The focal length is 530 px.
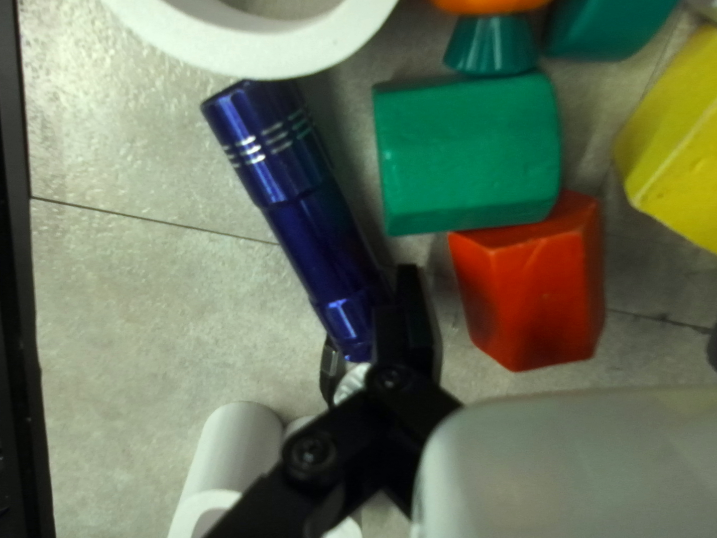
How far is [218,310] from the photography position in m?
0.18

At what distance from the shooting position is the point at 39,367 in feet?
0.64

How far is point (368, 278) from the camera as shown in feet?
0.51

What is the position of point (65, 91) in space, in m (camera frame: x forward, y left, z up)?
(0.147, 0.082, 0.049)

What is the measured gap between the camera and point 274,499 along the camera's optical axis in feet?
0.30

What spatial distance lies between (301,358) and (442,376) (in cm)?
5.2

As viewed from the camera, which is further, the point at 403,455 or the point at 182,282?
the point at 182,282

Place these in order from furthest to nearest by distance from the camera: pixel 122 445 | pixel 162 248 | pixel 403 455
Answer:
pixel 122 445 > pixel 162 248 > pixel 403 455

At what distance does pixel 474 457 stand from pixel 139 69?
0.13m

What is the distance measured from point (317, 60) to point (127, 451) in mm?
179

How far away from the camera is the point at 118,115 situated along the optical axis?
15.0 centimetres

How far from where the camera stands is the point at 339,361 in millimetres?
188

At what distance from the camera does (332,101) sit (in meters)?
0.15

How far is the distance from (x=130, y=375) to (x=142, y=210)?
0.222 ft

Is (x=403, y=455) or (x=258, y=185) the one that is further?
(x=258, y=185)

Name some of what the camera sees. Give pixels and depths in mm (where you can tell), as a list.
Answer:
- white ring [266, 50]
- blue flashlight [301, 218]: 142 mm
- red block [529, 288]: 138 mm

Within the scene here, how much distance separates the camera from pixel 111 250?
170 mm

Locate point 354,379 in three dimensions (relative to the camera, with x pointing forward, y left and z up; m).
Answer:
(0.189, 0.001, -0.039)
